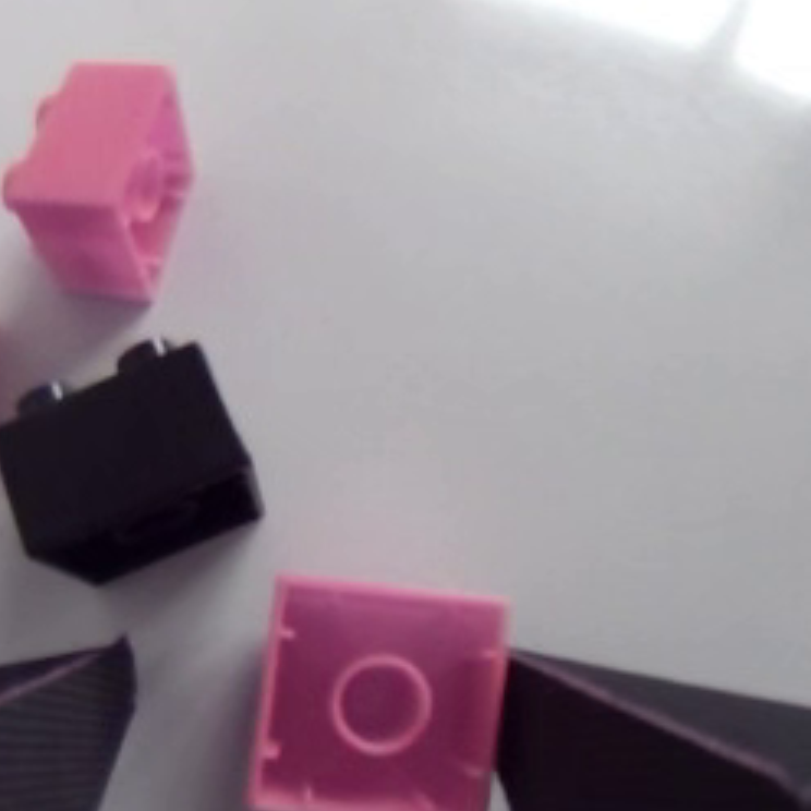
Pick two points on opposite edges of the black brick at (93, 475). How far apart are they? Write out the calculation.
True size ≈ 3.0 cm
Edges: (14, 509), (228, 419)
Apparent size = √((228 − 14)² + (509 − 419)²) = 232 px
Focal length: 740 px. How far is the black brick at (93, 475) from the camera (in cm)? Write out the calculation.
Distance = focal length × true size ÷ apparent size = 740 × 3.0 ÷ 232 = 9.6 cm
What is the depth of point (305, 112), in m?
0.145
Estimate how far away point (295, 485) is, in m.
0.124
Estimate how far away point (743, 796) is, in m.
0.043
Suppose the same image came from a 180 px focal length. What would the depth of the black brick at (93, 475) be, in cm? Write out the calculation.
Distance = focal length × true size ÷ apparent size = 180 × 3.0 ÷ 232 = 2.3 cm
